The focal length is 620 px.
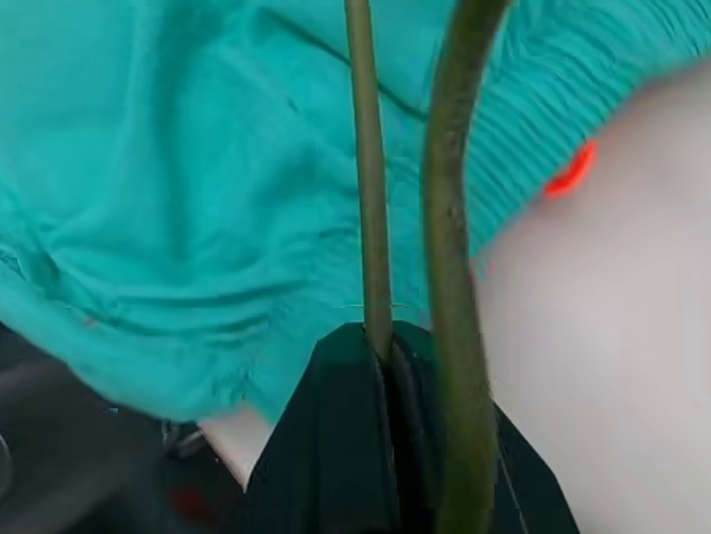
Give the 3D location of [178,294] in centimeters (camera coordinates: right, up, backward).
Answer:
(-3.9, -0.6, -13.5)

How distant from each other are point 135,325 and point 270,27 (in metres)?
0.076

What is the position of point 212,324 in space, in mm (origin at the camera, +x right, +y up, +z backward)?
(-31, -13, -134)

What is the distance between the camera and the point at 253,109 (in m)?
0.143

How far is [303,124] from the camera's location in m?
0.138

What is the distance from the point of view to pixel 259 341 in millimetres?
136

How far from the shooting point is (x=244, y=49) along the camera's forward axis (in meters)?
0.147

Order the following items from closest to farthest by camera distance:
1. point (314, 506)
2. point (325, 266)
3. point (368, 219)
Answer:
point (314, 506), point (368, 219), point (325, 266)

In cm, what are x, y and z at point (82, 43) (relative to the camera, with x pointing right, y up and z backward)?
(-6.8, 5.6, -15.1)

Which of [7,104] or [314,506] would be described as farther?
[7,104]

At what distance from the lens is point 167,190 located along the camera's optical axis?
0.142 meters

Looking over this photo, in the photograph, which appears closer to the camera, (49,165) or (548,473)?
(548,473)

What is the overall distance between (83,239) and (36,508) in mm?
222

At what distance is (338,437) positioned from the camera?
0.067 m

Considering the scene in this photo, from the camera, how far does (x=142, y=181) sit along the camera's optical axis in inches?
5.57

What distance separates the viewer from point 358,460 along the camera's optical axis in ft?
0.210

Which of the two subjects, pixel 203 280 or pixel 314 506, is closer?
pixel 314 506

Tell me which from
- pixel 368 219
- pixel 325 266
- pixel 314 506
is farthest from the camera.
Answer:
pixel 325 266

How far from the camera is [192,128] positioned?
0.147 meters

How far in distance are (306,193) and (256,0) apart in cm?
4.9

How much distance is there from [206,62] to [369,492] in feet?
0.391

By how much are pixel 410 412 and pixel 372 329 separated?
0.060ft
